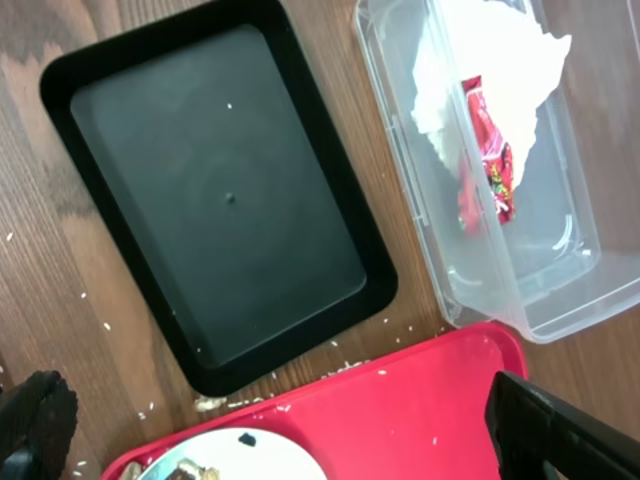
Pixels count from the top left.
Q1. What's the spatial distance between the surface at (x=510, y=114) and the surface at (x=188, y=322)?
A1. 13.0 inches

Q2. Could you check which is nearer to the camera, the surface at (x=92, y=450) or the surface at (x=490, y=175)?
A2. The surface at (x=92, y=450)

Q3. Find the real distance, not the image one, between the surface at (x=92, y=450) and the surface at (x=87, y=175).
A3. 8.6 inches

